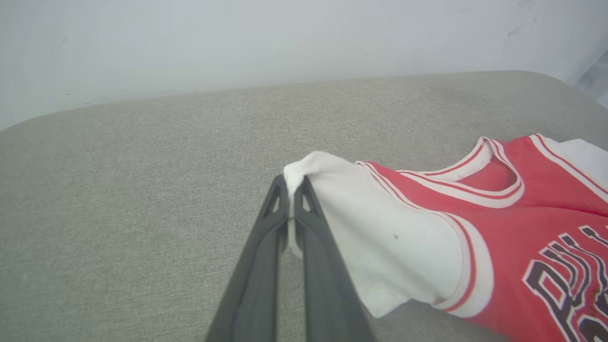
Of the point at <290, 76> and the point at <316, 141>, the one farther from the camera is the point at <290, 76>.
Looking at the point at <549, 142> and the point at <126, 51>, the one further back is the point at <126, 51>.
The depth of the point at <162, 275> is 0.188 metres.
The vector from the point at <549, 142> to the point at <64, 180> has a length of 0.592 metres.
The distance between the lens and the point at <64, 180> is 0.249 metres.
